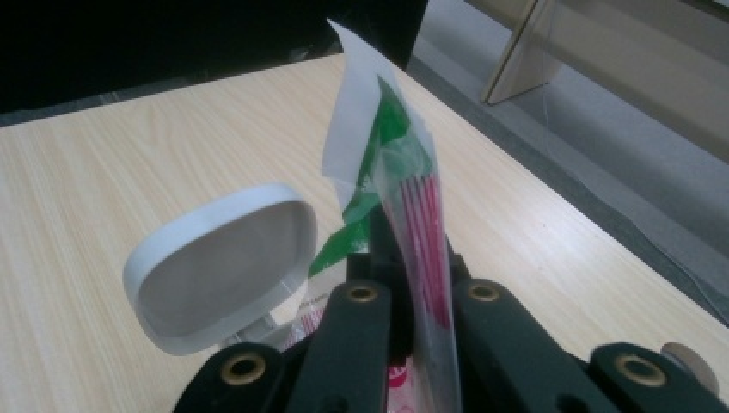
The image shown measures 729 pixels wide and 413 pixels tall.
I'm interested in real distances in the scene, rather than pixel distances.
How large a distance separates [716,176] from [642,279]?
73.64 inches

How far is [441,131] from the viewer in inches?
18.76

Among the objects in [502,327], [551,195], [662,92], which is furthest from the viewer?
[662,92]

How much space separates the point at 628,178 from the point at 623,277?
1.472 meters

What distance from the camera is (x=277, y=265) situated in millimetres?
169

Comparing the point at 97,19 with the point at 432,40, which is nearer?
the point at 97,19

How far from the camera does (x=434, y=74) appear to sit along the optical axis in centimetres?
179.6

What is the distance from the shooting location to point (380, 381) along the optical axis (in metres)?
0.051

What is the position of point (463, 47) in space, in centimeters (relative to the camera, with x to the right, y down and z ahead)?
(54.5, -87.1, 204.0)

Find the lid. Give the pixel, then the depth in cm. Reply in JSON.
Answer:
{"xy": [219, 262], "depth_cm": 13.7}

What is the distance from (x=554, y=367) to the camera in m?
0.053

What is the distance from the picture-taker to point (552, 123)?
1725 mm

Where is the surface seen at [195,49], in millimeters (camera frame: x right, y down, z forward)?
(-375, -350, 825)

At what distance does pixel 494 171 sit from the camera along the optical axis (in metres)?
0.444

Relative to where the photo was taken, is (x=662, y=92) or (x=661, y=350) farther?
(x=662, y=92)

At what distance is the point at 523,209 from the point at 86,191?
0.429 meters

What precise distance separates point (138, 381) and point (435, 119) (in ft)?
1.364

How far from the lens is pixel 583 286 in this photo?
359 millimetres
